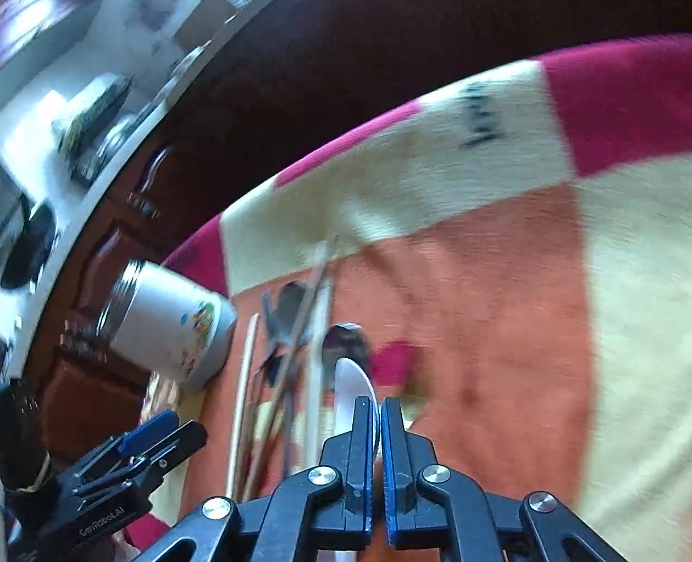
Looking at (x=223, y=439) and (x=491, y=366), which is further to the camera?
(x=223, y=439)

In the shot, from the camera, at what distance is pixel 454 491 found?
0.215 ft

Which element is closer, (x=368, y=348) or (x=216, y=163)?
(x=368, y=348)

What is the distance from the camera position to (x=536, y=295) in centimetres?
15.6

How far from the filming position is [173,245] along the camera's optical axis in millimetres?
950

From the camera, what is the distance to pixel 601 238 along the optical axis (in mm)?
142

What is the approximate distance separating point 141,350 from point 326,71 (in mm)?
858

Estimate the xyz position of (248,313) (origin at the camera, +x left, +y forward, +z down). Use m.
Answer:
(0.098, 0.330, 0.031)

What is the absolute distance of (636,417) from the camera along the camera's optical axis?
0.09 m

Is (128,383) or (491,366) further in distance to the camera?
(128,383)

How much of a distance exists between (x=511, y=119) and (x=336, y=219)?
0.15 m

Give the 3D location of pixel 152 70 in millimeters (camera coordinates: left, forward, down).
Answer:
(1036, 1335, -1154)

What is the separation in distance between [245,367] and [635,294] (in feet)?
0.96

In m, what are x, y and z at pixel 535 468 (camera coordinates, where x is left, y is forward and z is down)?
(-0.081, 0.113, 0.079)

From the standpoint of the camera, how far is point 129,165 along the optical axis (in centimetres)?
85.4

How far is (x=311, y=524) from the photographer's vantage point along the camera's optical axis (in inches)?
2.48

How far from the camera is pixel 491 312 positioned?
168 mm

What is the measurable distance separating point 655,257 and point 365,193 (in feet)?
0.66

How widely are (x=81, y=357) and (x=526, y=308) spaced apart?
37.39 inches

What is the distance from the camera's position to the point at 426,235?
0.22 metres

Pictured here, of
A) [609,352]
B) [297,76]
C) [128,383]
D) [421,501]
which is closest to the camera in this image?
[421,501]

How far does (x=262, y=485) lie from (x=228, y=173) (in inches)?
45.87

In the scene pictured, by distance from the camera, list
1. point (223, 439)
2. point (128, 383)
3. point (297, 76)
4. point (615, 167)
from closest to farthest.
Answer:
point (615, 167) < point (223, 439) < point (128, 383) < point (297, 76)
